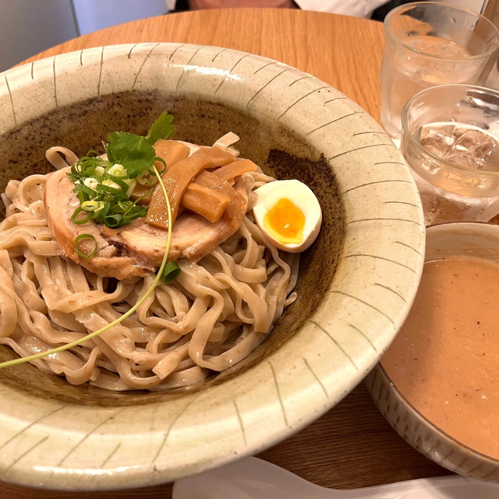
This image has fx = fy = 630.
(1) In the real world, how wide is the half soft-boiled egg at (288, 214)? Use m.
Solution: 0.041 m
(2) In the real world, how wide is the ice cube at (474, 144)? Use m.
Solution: 0.028 m
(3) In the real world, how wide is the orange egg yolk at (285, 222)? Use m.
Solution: 0.025 m
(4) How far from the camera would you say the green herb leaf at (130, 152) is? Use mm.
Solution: 382 mm
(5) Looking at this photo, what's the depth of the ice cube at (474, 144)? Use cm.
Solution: 45.2 cm
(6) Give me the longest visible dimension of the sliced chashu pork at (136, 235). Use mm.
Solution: 109 mm
